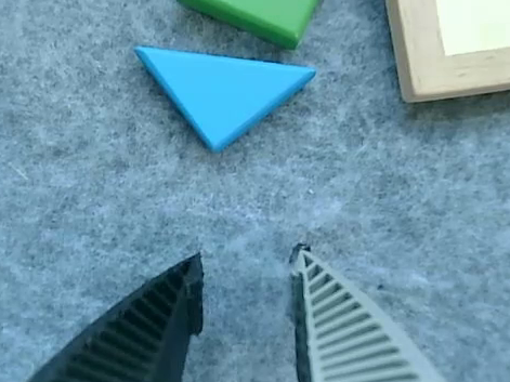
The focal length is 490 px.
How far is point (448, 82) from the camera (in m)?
0.121
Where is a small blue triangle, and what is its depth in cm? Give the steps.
Position in the image: (222, 94)
Edges: (214, 149), (225, 56)
Apparent size = √((225 - 214)² + (149 - 56)²) = 94 px
Actual size ≈ 2.4 cm
Depth = focal length × actual size / apparent size = 490 × 2.4 / 94 = 12.5 cm
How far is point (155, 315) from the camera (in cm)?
10.3
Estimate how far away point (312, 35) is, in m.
0.131
